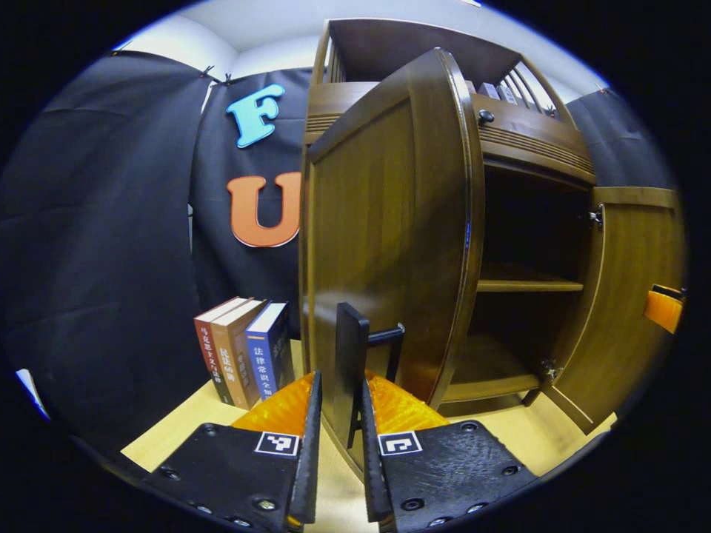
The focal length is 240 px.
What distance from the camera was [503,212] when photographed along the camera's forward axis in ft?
1.878

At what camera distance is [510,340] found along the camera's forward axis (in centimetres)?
59.9

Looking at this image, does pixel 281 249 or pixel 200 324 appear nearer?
pixel 200 324

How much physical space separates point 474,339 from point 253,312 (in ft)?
2.065

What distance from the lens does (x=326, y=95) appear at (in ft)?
0.917

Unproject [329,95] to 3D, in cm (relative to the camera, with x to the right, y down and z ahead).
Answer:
(-3.7, -30.6, 27.9)

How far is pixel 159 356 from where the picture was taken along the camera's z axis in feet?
1.778

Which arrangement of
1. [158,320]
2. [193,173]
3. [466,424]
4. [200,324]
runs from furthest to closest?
[193,173], [158,320], [200,324], [466,424]

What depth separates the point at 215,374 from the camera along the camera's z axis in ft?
1.290

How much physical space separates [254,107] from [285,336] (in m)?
0.980

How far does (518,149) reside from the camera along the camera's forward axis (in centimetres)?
26.1

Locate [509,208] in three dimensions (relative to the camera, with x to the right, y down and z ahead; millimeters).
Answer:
(452, -193, 566)

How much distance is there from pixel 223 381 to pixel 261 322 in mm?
202

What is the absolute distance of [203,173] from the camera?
702 millimetres

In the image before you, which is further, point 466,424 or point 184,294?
point 184,294

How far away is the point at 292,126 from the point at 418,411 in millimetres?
968

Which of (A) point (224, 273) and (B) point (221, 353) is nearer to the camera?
(B) point (221, 353)

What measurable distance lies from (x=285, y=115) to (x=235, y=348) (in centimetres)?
91.4

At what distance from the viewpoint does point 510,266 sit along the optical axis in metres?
0.490

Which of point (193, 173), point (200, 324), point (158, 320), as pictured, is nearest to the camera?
point (200, 324)

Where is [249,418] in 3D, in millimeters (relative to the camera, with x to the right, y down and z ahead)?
(-47, 79, 79)

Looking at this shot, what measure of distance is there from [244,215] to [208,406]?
0.716m

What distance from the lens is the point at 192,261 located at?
71.3cm
